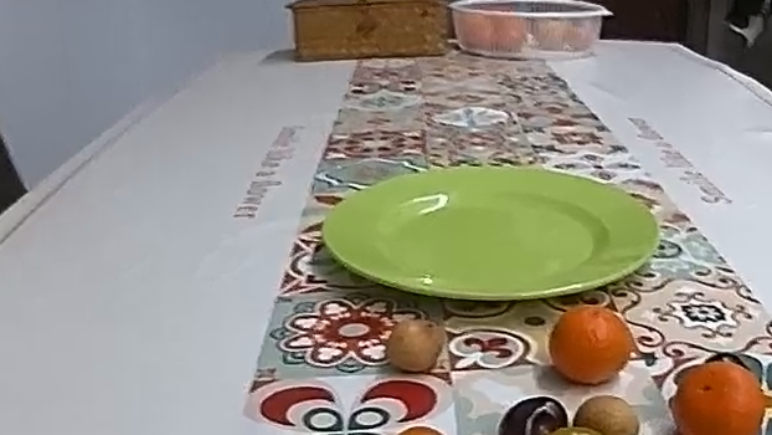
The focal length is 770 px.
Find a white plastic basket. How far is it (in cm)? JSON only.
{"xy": [509, 29], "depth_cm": 112.9}
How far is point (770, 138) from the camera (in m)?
0.773
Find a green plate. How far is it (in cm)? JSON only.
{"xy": [454, 231], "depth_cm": 52.1}
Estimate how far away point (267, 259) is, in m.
0.505
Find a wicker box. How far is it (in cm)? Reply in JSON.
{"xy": [412, 24], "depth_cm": 115.6}
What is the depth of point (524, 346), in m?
0.398
